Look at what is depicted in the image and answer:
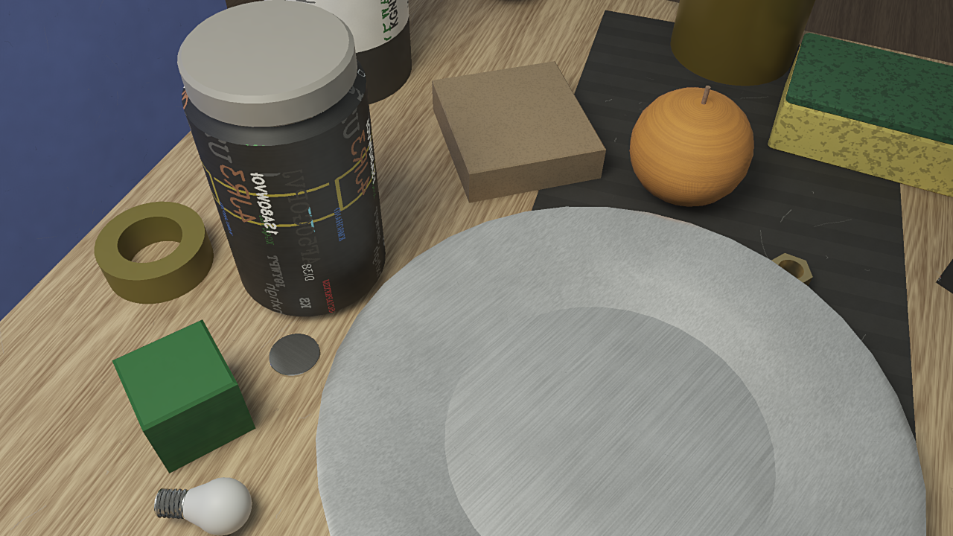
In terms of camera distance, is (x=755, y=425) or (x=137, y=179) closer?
(x=755, y=425)

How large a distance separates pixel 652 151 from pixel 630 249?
0.054 m

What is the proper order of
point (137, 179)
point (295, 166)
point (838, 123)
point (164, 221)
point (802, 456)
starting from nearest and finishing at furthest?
point (295, 166), point (802, 456), point (164, 221), point (838, 123), point (137, 179)

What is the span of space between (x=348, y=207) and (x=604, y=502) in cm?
16.7

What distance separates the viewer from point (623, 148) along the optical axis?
18.88 inches

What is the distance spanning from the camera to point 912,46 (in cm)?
214.5

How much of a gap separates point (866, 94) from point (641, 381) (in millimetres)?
227

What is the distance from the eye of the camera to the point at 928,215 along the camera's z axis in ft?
1.466

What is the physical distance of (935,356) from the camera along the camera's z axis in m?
0.384

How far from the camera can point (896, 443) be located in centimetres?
33.1

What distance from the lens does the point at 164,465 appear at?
13.08 inches

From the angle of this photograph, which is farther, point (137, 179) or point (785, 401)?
point (137, 179)

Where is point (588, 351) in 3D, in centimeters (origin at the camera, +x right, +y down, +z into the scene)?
(5.4, 4.0, 37.8)

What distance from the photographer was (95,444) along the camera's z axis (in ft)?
1.140

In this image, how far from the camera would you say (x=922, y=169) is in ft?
1.472

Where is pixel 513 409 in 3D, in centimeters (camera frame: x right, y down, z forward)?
(1.7, 6.4, 35.7)

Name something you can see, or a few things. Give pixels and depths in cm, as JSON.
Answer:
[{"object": "jar", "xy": [287, 152], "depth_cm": 30.8}, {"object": "coin", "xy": [294, 355], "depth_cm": 37.7}]

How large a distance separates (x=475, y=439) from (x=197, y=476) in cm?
12.0
